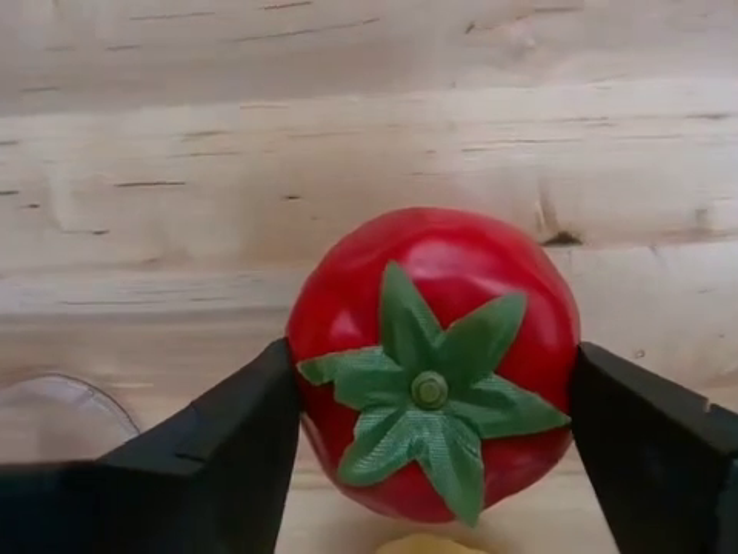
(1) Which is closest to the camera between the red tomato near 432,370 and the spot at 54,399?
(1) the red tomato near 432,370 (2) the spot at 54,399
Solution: (1)
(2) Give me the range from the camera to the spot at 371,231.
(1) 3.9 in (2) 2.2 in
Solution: (1)
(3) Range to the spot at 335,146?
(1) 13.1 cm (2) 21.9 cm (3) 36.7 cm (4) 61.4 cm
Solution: (1)
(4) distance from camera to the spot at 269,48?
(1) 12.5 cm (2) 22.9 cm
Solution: (1)
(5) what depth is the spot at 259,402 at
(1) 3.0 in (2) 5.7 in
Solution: (1)
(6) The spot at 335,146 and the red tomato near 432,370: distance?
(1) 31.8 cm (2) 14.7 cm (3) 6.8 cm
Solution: (3)
